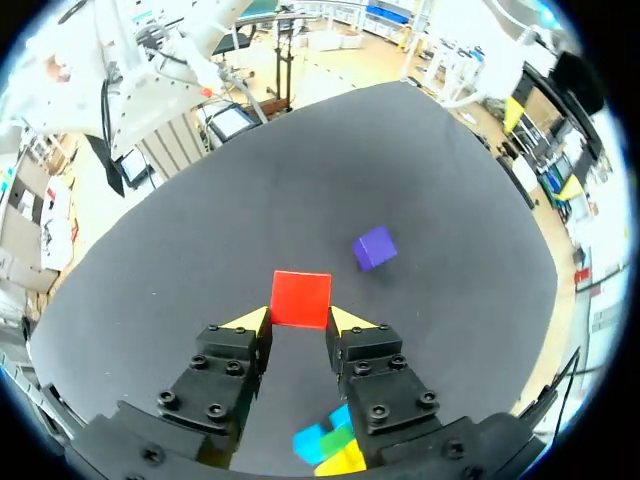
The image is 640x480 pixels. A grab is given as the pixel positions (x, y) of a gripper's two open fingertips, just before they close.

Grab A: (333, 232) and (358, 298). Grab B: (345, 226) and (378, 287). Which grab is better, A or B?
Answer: B

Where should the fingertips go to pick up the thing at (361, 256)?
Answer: [[368, 293], [370, 214]]

